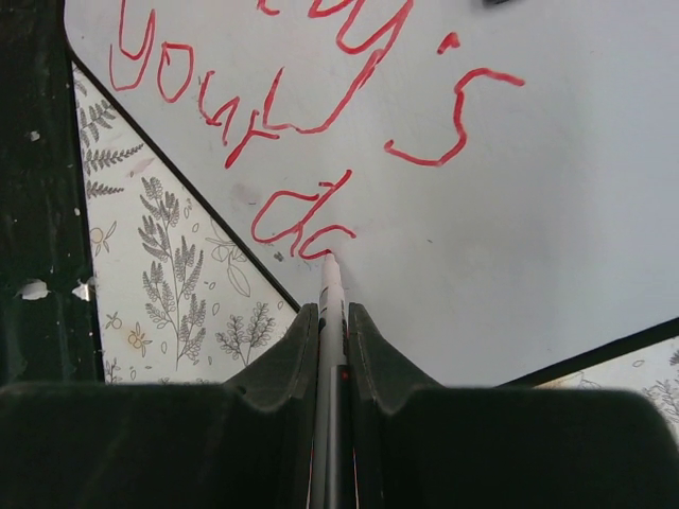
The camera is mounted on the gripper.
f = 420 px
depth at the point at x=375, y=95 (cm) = 15
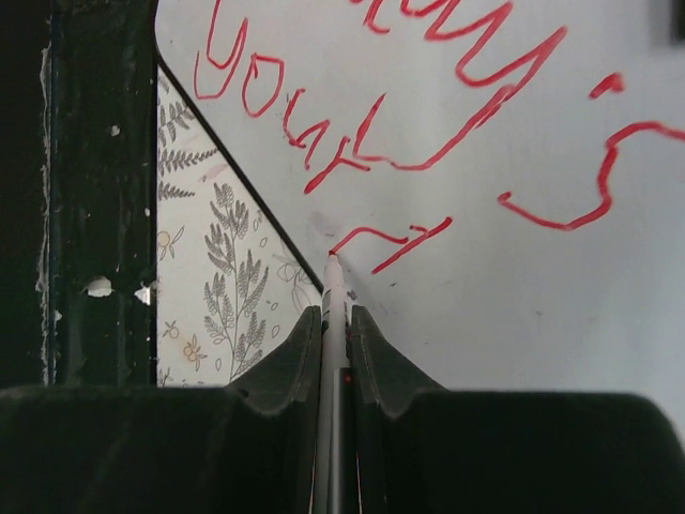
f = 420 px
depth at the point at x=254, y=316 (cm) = 22
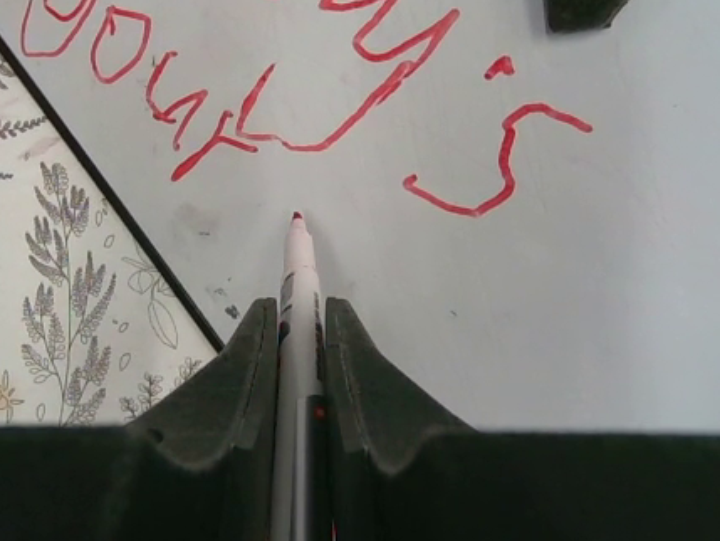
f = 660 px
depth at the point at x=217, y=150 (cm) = 22
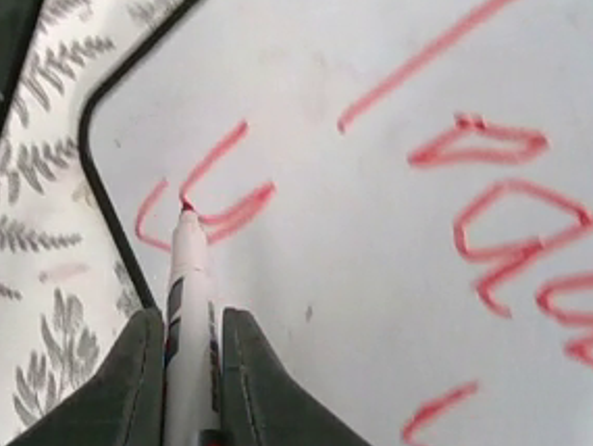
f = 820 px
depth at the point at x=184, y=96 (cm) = 25
